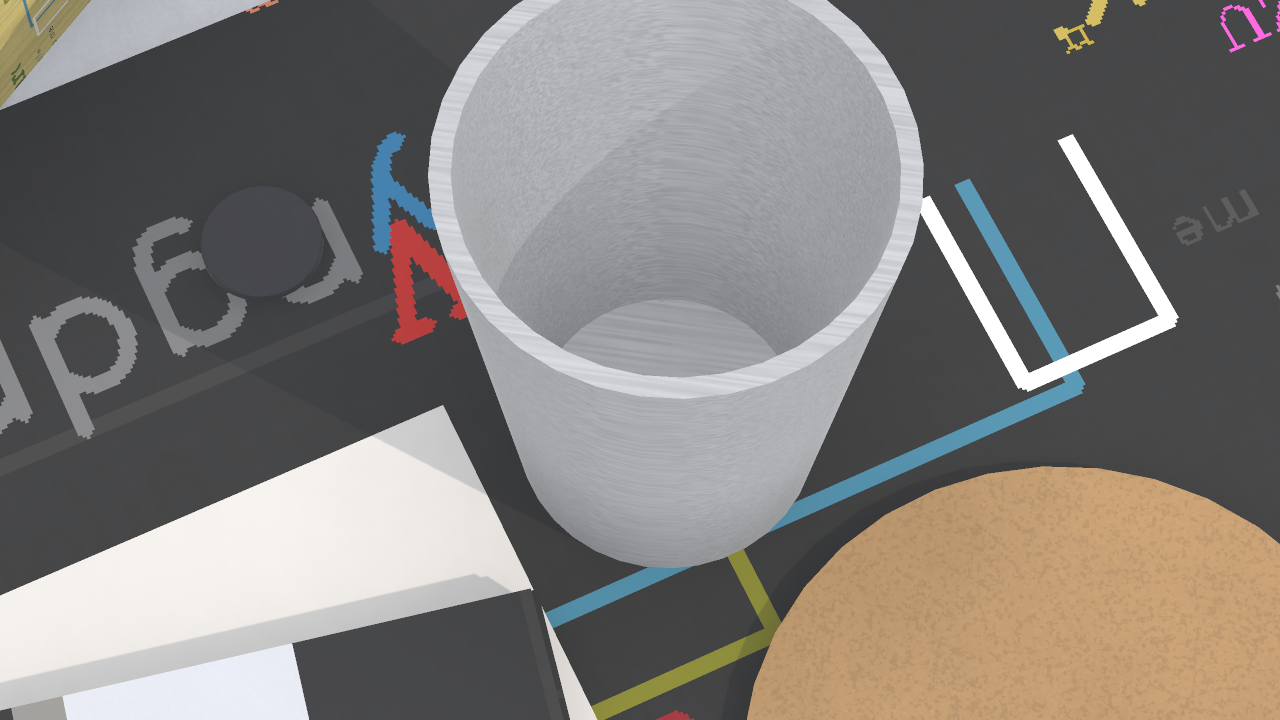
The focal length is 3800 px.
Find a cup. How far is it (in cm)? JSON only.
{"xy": [673, 251], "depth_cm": 57.9}
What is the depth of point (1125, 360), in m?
0.59
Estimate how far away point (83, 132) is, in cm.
60.6
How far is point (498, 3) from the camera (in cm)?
61.6
